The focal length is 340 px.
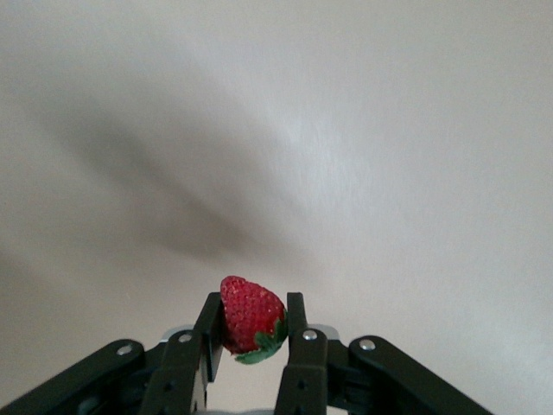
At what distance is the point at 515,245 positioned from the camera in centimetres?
24.6

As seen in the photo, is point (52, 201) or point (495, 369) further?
point (495, 369)

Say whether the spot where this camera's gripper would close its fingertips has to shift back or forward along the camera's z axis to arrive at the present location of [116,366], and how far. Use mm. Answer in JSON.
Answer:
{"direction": "back", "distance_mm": 70}

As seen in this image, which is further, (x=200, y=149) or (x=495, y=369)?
(x=495, y=369)

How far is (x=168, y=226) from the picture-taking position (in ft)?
0.736

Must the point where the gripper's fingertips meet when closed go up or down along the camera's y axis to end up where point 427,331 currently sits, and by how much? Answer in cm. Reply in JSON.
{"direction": "down", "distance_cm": 3.3}

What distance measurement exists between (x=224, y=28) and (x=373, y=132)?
0.382ft

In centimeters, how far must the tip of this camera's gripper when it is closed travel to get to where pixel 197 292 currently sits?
8.3

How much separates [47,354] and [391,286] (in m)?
0.249

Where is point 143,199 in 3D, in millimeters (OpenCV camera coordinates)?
(-90, -6, 220)

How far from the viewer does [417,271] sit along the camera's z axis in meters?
0.243

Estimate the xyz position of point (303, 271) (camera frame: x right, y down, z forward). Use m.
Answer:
(0.018, 0.045, 0.237)

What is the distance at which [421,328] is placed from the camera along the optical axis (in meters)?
0.251

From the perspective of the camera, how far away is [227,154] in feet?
0.720

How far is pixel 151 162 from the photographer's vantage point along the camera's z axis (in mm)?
217

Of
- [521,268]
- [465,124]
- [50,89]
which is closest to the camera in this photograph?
[50,89]

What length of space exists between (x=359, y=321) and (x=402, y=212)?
86mm

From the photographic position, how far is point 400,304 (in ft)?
0.808

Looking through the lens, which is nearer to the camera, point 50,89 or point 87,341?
point 50,89

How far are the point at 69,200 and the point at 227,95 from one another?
123 mm

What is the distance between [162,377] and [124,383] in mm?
23

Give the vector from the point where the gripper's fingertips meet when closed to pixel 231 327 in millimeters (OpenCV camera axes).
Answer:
(-8, -13, -31)

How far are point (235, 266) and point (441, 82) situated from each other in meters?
0.187

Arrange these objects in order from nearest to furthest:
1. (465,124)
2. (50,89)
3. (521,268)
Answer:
(50,89) → (465,124) → (521,268)

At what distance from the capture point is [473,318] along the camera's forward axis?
25.3 cm

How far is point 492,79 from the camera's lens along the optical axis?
0.736 ft

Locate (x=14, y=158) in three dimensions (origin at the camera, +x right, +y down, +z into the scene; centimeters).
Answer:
(-16.7, -3.2, 21.0)
